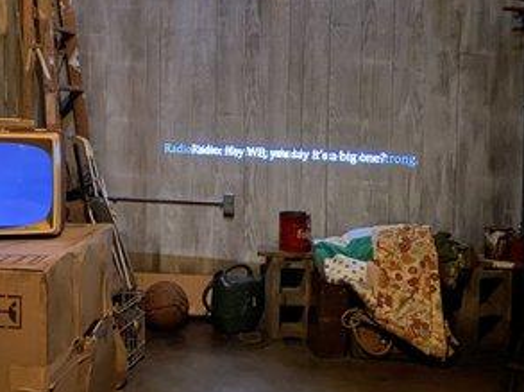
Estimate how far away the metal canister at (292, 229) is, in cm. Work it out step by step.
Edges: (294, 210), (294, 253)
True size ≈ 24.9 cm
Size in the image = 253 - 210 = 43 px
Focal length ≈ 760 px
Distance = focal length * true size / size in the image = 760 * 24.9 / 43 = 440.1 cm
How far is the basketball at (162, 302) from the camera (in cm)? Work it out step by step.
Edges: (165, 280), (165, 331)
True size ≈ 30.0 cm
Size in the image = 331 - 280 = 51 px
Distance = focal length * true size / size in the image = 760 * 30.0 / 51 = 447.1 cm
